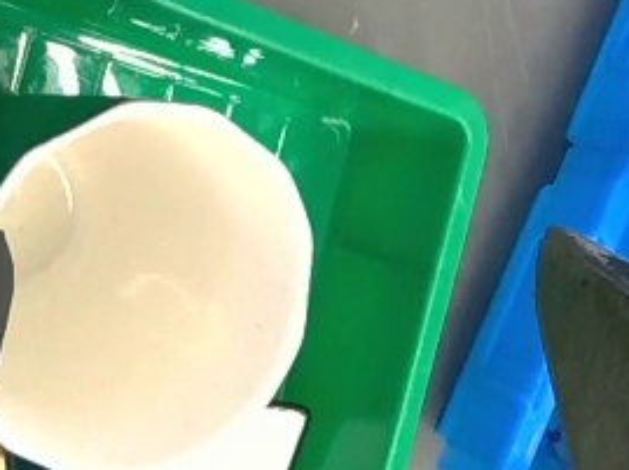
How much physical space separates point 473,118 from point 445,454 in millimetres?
151

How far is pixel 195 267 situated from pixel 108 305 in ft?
0.071

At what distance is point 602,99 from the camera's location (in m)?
0.416

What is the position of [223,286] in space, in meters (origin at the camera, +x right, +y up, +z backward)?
(-0.021, -0.011, -0.209)

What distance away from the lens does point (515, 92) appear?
1.380 ft

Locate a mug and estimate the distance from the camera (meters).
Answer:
[155,286], 0.200 meters

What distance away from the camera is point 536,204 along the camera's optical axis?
430 mm

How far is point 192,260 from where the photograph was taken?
204mm

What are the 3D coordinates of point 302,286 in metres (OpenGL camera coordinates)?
(-0.003, -0.012, -0.218)

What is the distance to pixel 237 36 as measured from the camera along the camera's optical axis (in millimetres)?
259

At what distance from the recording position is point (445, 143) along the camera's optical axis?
326 mm

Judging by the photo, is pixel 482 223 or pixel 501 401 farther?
pixel 482 223

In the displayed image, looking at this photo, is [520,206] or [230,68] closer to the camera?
[230,68]

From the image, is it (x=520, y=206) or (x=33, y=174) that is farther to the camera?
(x=520, y=206)

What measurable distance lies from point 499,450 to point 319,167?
0.435ft

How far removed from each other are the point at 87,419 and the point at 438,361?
9.86 inches

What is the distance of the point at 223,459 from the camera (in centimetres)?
33.0

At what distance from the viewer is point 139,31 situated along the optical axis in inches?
11.11
